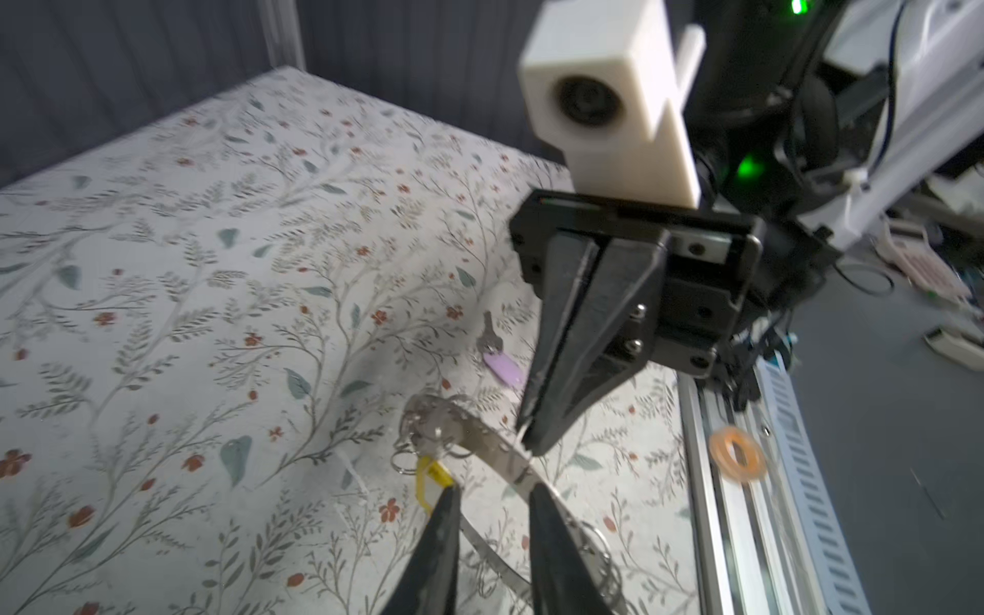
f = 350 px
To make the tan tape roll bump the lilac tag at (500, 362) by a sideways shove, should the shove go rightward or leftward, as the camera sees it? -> Leftward
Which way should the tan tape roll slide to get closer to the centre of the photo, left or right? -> Left
